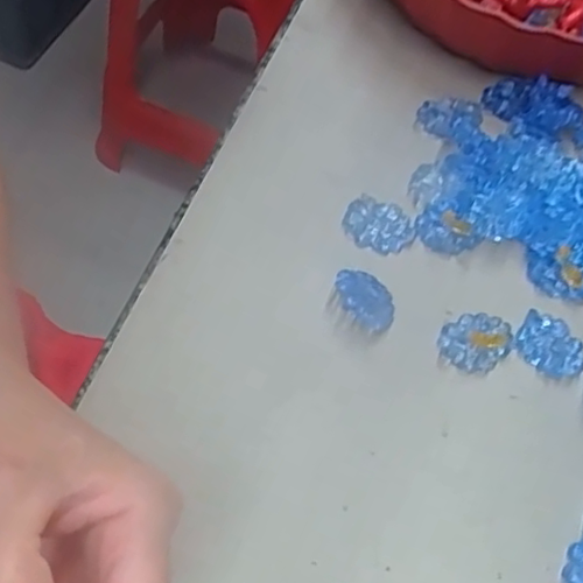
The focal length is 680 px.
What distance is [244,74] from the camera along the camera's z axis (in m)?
1.53

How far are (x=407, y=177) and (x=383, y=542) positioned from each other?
0.690 feet

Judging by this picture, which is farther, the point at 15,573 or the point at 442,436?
the point at 442,436

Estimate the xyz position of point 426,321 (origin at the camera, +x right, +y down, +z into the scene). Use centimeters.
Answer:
(6.8, 1.8, 36.9)

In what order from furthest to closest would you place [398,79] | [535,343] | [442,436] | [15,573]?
[398,79]
[535,343]
[442,436]
[15,573]

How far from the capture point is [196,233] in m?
0.38

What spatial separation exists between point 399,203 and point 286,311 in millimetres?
94

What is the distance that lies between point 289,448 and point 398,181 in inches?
6.83

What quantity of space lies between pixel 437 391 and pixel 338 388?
0.05 m

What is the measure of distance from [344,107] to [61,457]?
0.34 meters

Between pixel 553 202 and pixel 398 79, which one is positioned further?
pixel 398 79

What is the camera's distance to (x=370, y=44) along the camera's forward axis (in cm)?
50.4

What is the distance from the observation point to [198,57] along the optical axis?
1.60m

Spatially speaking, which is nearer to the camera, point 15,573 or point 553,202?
point 15,573

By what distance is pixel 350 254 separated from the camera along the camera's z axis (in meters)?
0.39

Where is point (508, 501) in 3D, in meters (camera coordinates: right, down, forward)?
(0.101, 0.101, 0.323)

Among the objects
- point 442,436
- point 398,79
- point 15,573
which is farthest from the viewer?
point 398,79

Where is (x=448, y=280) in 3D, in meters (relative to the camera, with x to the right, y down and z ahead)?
(0.081, -0.002, 0.385)

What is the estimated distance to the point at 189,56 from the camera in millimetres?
1609

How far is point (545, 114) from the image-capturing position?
0.45m

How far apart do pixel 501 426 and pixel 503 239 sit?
106mm

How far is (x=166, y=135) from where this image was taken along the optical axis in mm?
1247

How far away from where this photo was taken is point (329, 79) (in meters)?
0.47
